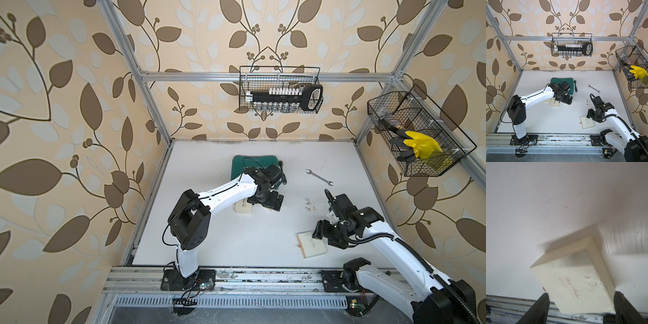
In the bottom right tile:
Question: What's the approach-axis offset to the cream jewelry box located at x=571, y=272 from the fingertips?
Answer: approx. 2.9 cm

